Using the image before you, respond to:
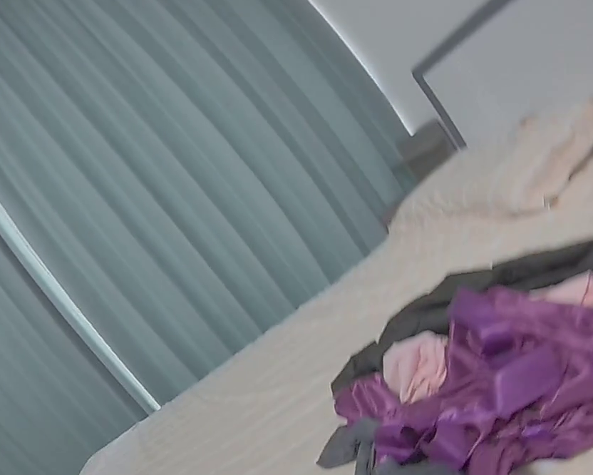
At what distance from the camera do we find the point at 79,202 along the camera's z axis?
1515 mm

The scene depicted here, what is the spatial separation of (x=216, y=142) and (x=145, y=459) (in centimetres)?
131.5

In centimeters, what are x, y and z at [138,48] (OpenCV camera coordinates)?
(-67.4, -89.5, 156.5)

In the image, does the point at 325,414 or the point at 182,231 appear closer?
the point at 325,414

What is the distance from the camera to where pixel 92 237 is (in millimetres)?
1527

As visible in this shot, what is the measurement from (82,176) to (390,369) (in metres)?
1.587

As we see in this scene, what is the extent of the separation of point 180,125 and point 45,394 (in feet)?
4.813

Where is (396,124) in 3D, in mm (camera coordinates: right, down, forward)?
(486, -553, 1822)

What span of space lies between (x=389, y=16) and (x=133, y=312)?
1.630 metres

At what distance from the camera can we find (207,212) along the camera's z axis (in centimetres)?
163.5

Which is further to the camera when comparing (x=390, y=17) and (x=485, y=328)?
(x=390, y=17)

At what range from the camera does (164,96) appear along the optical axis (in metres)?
1.593

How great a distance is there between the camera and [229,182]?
1.657 meters

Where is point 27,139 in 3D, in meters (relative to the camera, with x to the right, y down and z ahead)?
(-1.205, -0.525, 1.459)

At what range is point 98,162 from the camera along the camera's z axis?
5.034ft

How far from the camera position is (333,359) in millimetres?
753

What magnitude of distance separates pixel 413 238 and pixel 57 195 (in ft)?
4.888

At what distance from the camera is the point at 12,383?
141.3cm

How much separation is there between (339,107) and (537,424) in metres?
1.669

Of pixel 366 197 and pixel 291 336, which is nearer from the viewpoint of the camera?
pixel 291 336

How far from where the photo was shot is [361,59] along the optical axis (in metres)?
1.743

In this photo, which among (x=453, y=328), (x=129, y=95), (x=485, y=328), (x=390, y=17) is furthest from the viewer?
(x=129, y=95)

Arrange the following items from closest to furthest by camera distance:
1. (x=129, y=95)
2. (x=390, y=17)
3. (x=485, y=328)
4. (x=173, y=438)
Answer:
(x=485, y=328) → (x=173, y=438) → (x=390, y=17) → (x=129, y=95)
